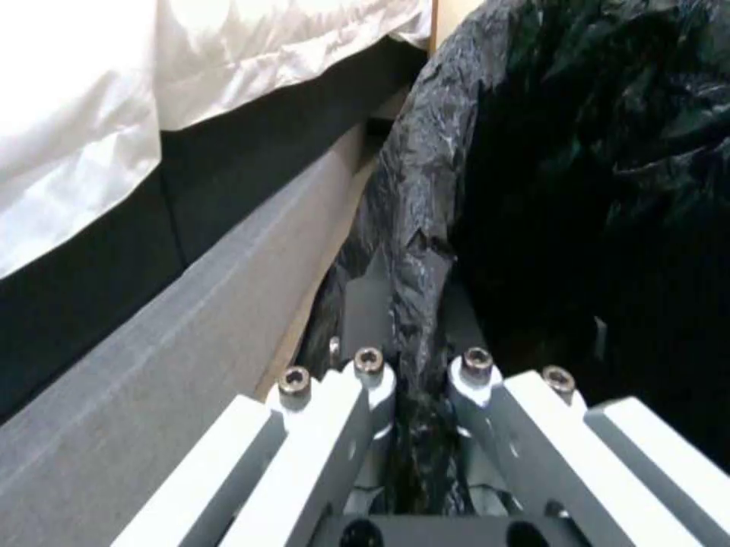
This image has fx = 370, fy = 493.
point (x=153, y=218) vs point (x=570, y=55) nearer camera ... point (x=570, y=55)
point (x=690, y=229) distance from viewpoint (cm) ... 18.4
point (x=55, y=37) depth (from camera) (cm) ... 21.2
line length point (x=131, y=501) to point (x=272, y=374) (cm) ... 23.6
point (x=55, y=446) distance to camera (cm) ... 29.6
range to point (x=131, y=501) (cm) ... 37.5
3D dist point (x=690, y=229) to point (x=570, y=55) (cm) ... 9.7
